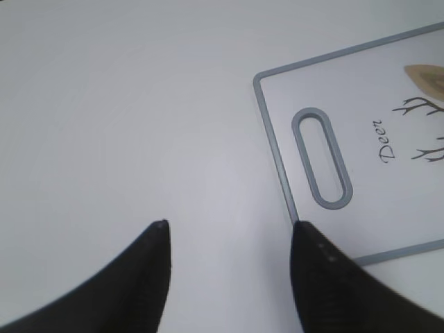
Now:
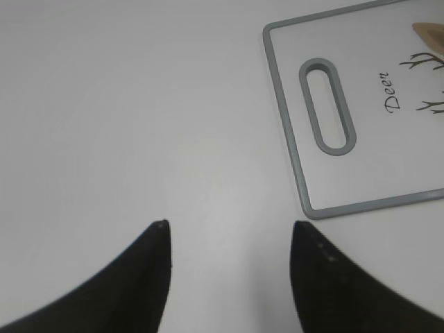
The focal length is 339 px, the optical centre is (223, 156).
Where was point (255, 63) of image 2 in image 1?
[248, 114]
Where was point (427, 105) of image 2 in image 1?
[421, 153]
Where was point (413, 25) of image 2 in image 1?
[405, 68]
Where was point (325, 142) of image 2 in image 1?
[321, 196]
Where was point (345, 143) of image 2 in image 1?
[342, 196]
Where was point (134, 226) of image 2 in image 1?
hidden
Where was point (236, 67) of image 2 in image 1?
[229, 119]
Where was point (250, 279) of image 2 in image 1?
out of view
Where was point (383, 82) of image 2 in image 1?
[376, 130]
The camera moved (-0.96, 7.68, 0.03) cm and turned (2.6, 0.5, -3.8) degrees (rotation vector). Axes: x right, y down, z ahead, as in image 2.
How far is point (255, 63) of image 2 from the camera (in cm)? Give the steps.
In image 1: (248, 114)
Lens distortion: small
Corrected for the turn = (248, 114) rotated by (-2.6, -0.5, 3.8) degrees = (247, 131)
Disparity in y = 131 − 63 = 68 px
Pixels from centre = 131 − 156 = -25 px
Depth = (focal length × move down − pixels from centre × move ahead) / disparity = (339 × 7.68 − (-25) × 0.03) / 68 = (2603.52 − (-0.75)) / 68 = 2604.27 / 68 = 38.3 cm
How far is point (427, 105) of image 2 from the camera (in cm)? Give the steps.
In image 1: (421, 153)
Lens distortion: small
Corrected for the turn = (421, 153) rotated by (-2.6, -0.5, 3.8) degrees = (417, 181)
Disparity in y = 181 − 105 = 76 px
Pixels from centre = 181 − 156 = 25 px
Depth = (focal length × move down − pixels from centre × move ahead) / disparity = (339 × 7.68 − 25 × 0.03) / 76 = (2603.52 − 0.75) / 76 = 2602.77 / 76 = 34.2 cm
